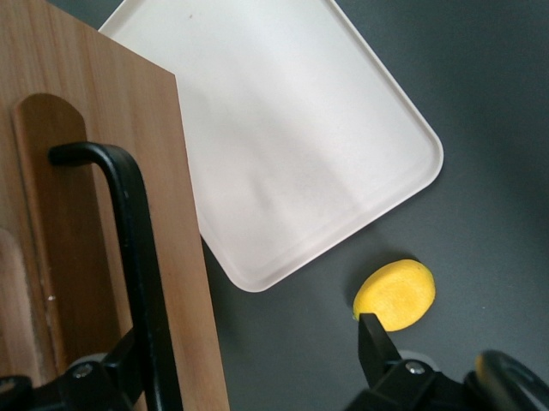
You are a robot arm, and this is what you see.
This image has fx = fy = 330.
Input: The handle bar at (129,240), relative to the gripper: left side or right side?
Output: left
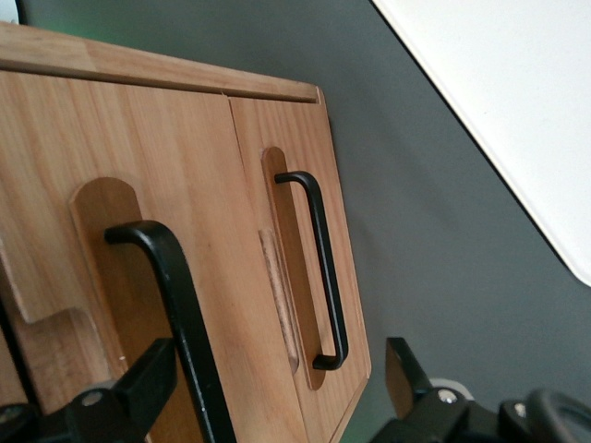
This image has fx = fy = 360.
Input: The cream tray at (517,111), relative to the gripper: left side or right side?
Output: right
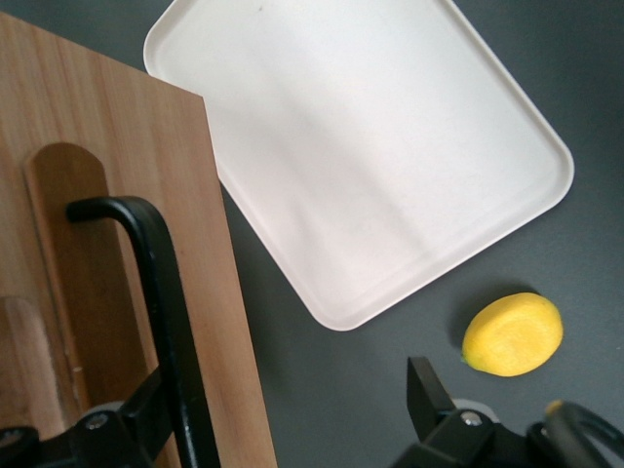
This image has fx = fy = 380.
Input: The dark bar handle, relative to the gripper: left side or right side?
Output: left
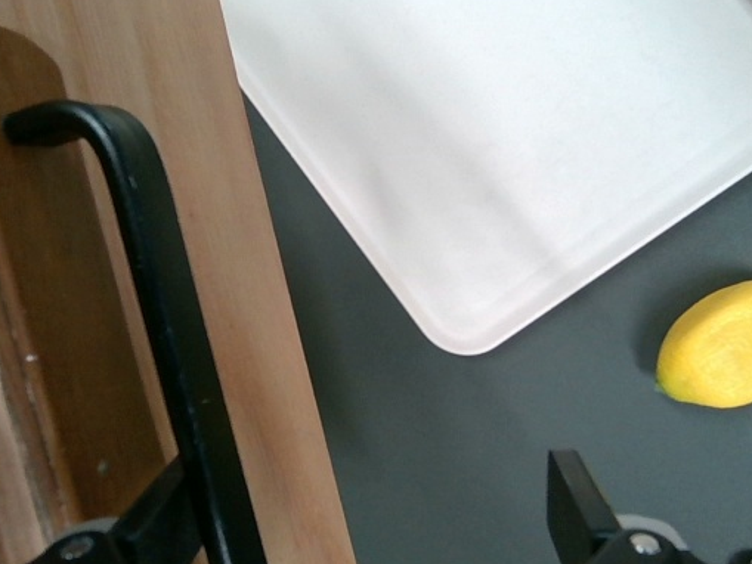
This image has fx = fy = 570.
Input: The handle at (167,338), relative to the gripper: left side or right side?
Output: left
